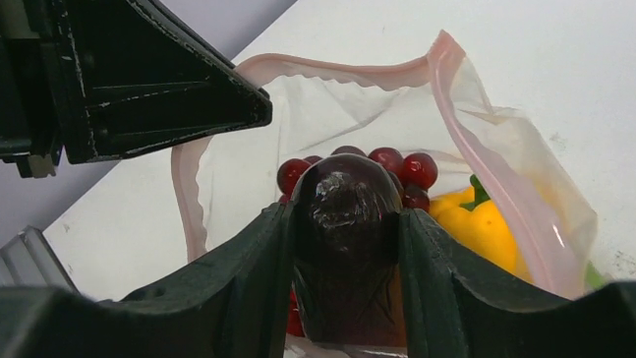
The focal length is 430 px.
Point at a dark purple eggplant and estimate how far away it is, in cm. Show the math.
Position in the image: (345, 197)
Opposite edges: (345, 153), (350, 344)
Size in the image = sqrt((350 - 345)^2 + (344 - 153)^2) = 191 px
Real size: about 6.7 cm
Depth = focal length * real size / size in the image = 430 * 6.7 / 191 = 15.1 cm
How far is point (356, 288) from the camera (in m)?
0.142
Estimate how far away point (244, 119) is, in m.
0.200
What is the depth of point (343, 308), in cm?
14.5
